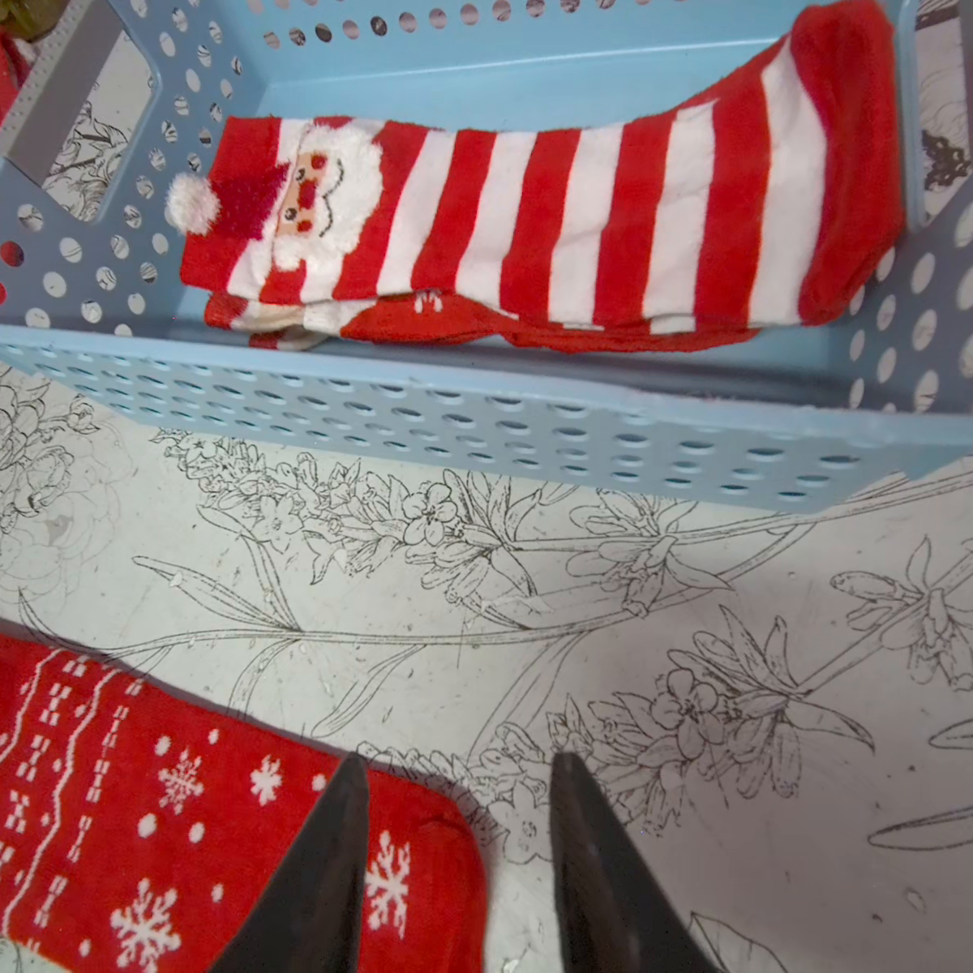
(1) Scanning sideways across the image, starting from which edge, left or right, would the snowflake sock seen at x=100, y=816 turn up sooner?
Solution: left
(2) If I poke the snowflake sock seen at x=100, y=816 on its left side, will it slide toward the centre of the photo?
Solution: yes
